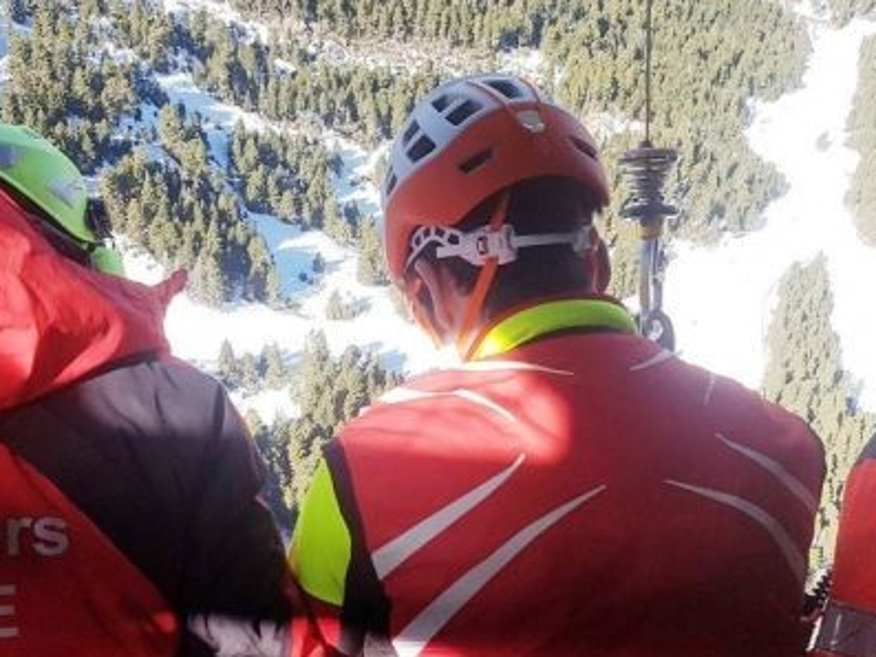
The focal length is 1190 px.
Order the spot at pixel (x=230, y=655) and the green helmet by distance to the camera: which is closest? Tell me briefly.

The spot at pixel (x=230, y=655).

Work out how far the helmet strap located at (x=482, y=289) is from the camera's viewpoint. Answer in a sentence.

The camera is 1.23 m from the helmet strap located at (x=482, y=289).

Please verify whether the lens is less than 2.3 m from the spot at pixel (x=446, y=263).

Yep

